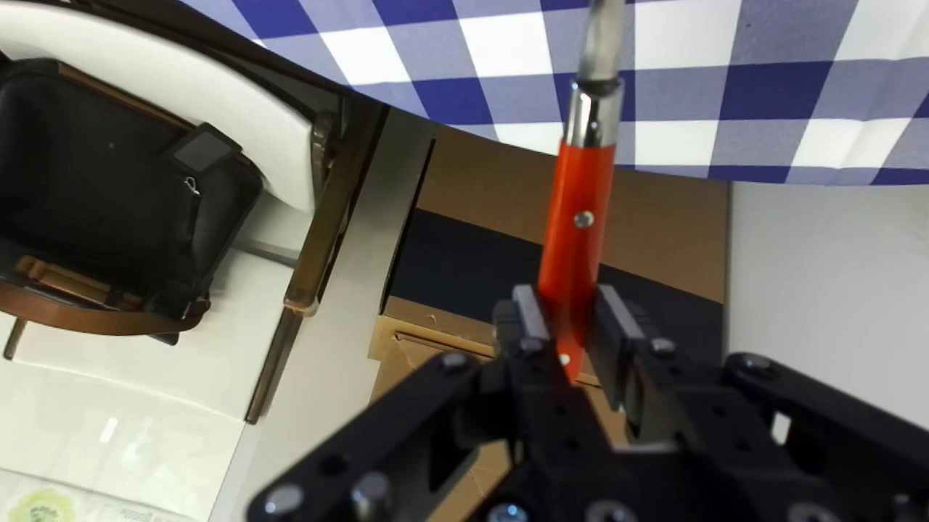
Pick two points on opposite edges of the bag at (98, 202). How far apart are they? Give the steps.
Actual size ≈ 33.9 cm
Opposite edges: (48, 324), (141, 101)
Size in the image = √((141 - 48)² + (324 - 101)²) = 242 px
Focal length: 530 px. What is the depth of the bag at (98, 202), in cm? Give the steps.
Depth = focal length · actual size / size in the image = 530 · 33.9 / 242 = 74.2 cm
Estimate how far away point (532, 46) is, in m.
0.286
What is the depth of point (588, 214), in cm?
14.4
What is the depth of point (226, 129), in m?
0.763
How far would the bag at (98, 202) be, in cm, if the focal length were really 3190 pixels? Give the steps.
Depth = focal length · actual size / size in the image = 3190 · 33.9 / 242 = 446.9 cm
